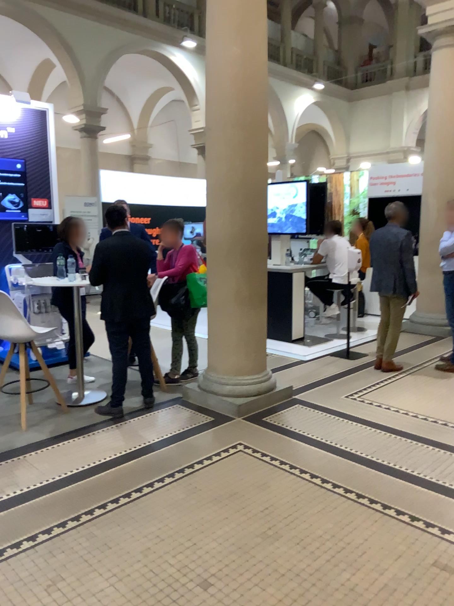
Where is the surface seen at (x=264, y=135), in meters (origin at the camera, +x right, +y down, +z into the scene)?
(0.30, -1.35, 4.07)

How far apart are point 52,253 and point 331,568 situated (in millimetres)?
3650

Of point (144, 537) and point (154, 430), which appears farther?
point (154, 430)

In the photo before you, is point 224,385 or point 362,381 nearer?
point 224,385

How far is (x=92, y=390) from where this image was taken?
461 cm

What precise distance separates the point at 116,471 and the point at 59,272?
2.12 meters

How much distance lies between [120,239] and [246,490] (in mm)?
2118

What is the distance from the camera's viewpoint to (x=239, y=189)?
401 centimetres

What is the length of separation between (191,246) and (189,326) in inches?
30.8

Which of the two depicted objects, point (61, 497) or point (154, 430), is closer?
point (61, 497)

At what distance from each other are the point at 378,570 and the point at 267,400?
7.15ft

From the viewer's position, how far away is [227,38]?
3.87m

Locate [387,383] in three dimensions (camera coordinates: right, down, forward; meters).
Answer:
(1.54, 0.79, 4.84)

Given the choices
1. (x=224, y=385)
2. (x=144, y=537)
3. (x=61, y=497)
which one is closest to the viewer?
(x=144, y=537)

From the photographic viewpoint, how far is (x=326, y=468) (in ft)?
10.4

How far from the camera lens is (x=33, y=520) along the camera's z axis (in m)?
2.62

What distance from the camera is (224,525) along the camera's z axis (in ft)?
8.49

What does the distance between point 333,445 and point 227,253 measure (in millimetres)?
1695

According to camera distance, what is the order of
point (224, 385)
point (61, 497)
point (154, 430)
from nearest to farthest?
point (61, 497), point (154, 430), point (224, 385)

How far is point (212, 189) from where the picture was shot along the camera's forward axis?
13.5ft

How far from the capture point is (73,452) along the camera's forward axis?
343 centimetres

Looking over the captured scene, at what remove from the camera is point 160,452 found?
3414 millimetres

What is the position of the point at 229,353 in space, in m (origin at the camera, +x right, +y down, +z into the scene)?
(0.01, 0.44, 4.24)
